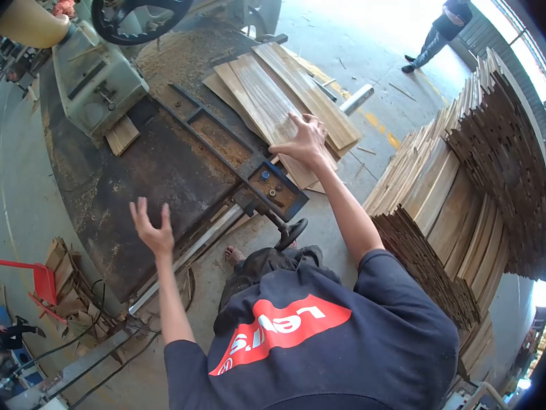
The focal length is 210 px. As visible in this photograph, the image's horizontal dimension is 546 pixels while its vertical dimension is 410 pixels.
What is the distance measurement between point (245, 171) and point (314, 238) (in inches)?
42.28

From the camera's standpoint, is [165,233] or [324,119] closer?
[165,233]

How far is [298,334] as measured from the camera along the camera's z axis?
228mm

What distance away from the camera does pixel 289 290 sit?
36.1 cm

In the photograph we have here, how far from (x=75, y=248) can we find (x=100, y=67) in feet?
5.624

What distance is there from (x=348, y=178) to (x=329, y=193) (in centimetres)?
112.8

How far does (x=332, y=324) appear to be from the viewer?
22.8 centimetres

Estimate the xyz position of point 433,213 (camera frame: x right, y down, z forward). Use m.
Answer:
(0.670, 0.033, 0.685)

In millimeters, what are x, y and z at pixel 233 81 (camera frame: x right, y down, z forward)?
(-117, -382, 556)

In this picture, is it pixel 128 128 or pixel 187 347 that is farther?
pixel 128 128

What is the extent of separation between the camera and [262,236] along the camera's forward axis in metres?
1.390

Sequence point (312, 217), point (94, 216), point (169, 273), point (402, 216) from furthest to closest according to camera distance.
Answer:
point (312, 217) > point (402, 216) > point (94, 216) > point (169, 273)

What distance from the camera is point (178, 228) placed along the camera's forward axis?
0.538 m

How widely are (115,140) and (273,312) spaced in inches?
27.18

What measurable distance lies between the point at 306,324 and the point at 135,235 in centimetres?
53.4

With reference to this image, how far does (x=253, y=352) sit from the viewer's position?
9.07 inches

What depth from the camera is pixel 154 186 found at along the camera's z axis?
542mm

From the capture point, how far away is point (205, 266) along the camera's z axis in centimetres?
135.1

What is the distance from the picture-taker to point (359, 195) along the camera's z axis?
1.573 meters

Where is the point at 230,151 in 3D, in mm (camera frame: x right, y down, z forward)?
(-115, -147, 560)

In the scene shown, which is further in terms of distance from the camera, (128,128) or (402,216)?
(402,216)

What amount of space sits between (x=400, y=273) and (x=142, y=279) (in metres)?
0.651

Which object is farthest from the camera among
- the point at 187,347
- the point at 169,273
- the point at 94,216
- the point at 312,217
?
the point at 312,217
